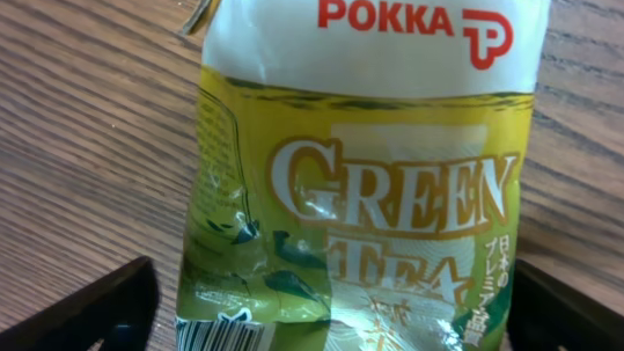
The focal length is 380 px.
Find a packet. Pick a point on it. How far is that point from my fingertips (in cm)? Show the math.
Where the fingertips would meet: at (326, 278), depth ≈ 9.5 cm
Packet: at (375, 36), depth ≈ 6.0 cm
Forward = object depth - fingertip depth = 6.0 - 9.5 = -3.5 cm
Right of the fingertips ≈ 0.8 cm
Down from the fingertips ≈ -5.1 cm
Distance = √(forward² + right² + down²) = √((-3.5)² + 0.8² + (-5.1)²) = 6.2 cm
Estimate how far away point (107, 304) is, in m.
0.075
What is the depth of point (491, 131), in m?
0.064
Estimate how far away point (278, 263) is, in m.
0.070
